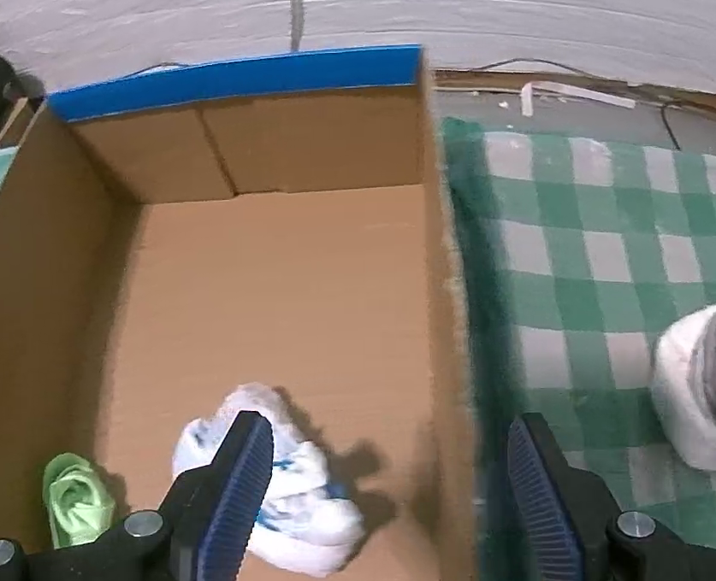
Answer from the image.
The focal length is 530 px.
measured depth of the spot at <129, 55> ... 85.0 centimeters
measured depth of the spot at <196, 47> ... 84.2 centimeters
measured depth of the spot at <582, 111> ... 85.5 centimeters
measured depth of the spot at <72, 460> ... 24.8 centimeters
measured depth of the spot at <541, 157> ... 32.2 centimeters
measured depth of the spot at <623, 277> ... 29.8 centimeters
